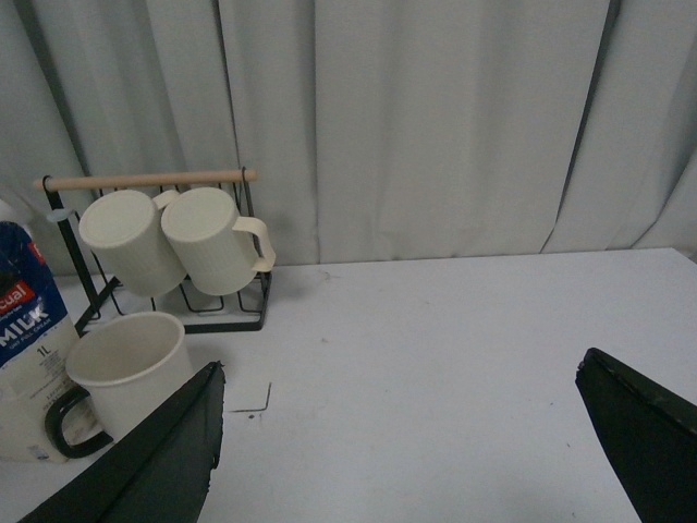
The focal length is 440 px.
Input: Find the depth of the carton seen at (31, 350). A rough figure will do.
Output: Approximately 0.33 m
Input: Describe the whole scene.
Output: A white tabletop stands in front of a pale grey curtain, with most of its surface left empty. On the left are a dark rack holding pale mugs, another mug with a dark handle, and a milk package. Two dark gripper fingers reach in from the bottom corners.
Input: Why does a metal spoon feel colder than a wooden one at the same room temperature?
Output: Metal conducts heat away from your hand faster than wood does.
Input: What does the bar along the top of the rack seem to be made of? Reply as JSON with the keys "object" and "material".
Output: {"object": "top bar of the rack", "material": "wood"}
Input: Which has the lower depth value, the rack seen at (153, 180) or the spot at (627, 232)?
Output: The rack seen at (153, 180)
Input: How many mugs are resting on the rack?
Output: Two mugs
